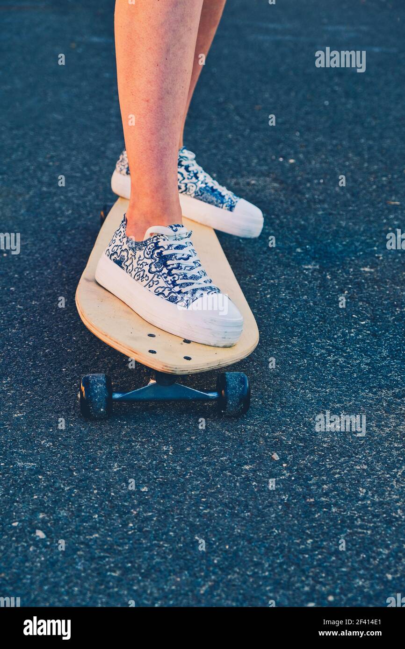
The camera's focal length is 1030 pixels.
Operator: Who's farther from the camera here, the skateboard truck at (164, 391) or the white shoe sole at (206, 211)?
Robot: white shoe sole
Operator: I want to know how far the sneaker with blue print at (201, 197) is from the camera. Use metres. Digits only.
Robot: 1.68
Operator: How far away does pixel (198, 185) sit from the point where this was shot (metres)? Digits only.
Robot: 1.68
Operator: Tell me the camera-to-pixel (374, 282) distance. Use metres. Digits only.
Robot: 1.70
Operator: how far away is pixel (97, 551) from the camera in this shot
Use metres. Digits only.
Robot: 1.17
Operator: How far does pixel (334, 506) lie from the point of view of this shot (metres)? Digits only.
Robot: 1.23
